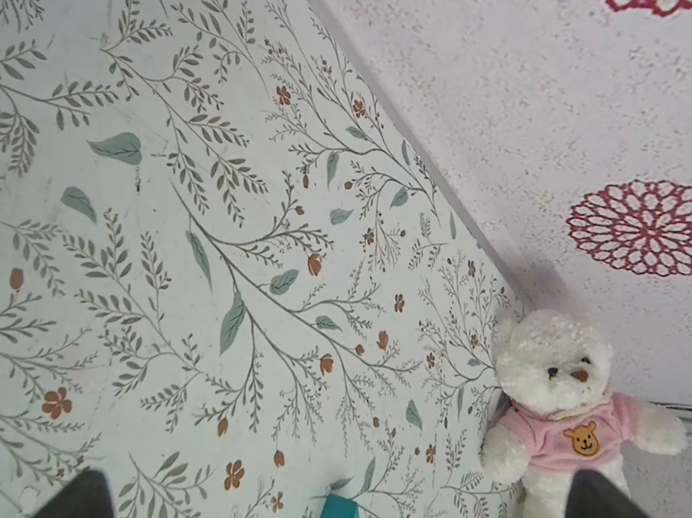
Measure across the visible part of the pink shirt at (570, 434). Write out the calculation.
Physical size ≈ 13.4 cm
Endpoints: (520, 440), (635, 428)
Size in the image = √((635 - 520)² + (440 - 428)²) = 116 px
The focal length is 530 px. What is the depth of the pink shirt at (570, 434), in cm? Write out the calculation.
Depth = focal length · physical size / size in the image = 530 · 13.4 / 116 = 61.2 cm
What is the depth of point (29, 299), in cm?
27.6
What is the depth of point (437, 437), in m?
0.522
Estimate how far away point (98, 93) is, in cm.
31.6
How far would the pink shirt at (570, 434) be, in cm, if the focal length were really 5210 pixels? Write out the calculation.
Depth = focal length · physical size / size in the image = 5210 · 13.4 / 116 = 601.8 cm
